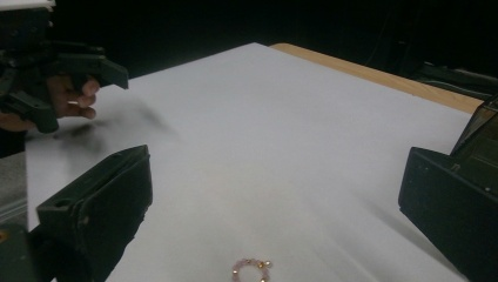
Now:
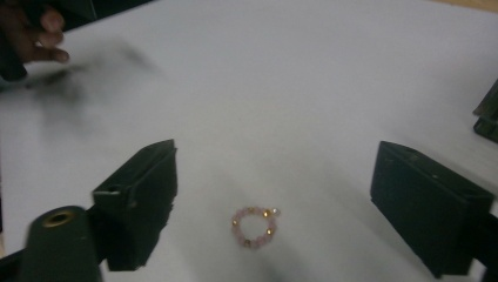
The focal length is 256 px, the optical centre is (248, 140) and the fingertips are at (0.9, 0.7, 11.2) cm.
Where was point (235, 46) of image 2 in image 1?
[237, 112]
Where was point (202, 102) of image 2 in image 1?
[207, 160]
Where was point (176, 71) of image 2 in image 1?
[186, 130]
